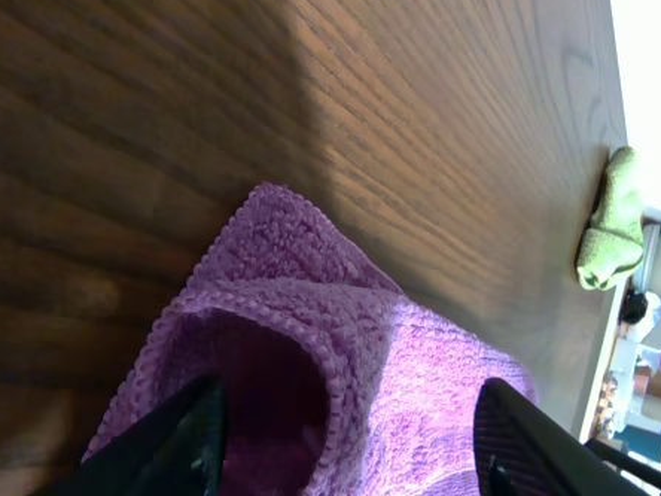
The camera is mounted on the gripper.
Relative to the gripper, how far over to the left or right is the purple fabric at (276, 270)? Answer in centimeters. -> left by 1.7
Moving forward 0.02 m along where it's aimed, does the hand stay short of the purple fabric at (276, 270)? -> yes
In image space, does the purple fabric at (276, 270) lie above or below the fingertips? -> above
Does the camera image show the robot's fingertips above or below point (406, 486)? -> above
